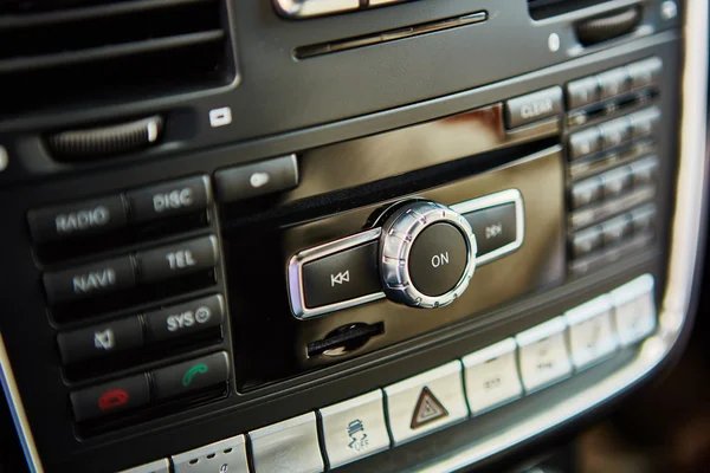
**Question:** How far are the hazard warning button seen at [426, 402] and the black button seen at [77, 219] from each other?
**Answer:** ~0.144 meters

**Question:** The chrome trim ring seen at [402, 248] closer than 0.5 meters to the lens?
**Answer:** Yes

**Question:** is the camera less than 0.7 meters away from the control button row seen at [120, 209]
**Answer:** Yes

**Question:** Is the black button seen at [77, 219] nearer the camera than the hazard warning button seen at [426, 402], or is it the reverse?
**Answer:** The black button

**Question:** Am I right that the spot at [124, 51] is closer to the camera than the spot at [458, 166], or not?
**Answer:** Yes

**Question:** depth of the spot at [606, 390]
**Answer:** ~0.454 meters

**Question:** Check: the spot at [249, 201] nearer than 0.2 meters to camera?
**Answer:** No

